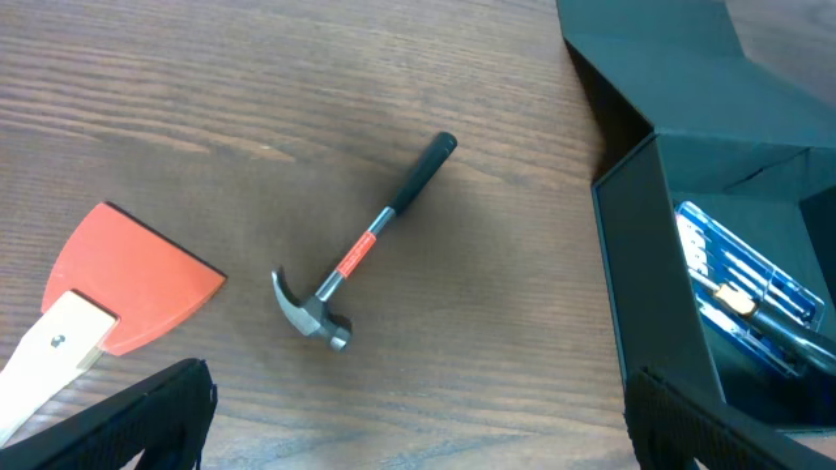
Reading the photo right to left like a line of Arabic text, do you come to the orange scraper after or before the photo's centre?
after
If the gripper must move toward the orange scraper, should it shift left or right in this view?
left
